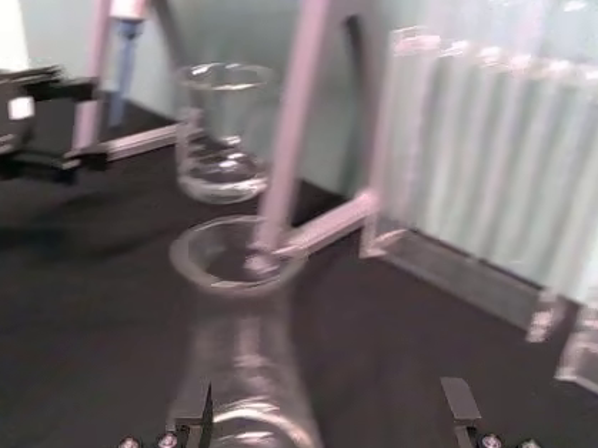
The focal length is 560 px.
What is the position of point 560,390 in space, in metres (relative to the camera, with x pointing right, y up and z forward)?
(0.164, -0.105, 0.353)

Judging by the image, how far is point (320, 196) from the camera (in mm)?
574

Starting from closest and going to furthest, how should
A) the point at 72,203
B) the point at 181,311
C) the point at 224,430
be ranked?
the point at 224,430, the point at 181,311, the point at 72,203

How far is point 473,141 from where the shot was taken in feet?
1.477

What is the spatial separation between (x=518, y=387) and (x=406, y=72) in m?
0.229

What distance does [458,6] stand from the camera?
0.376 meters

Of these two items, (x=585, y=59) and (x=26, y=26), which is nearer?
(x=585, y=59)

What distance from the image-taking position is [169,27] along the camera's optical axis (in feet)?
2.012

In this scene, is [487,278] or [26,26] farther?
[26,26]

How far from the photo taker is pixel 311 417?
0.325m

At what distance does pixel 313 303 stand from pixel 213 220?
0.482 feet

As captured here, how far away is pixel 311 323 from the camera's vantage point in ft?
1.305

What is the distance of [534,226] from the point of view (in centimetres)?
44.0

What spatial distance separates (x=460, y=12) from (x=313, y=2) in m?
0.100

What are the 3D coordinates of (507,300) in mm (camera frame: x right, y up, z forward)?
(158, -58, 426)

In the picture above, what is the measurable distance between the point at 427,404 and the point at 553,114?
224 mm

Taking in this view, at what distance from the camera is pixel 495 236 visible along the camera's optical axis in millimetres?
466
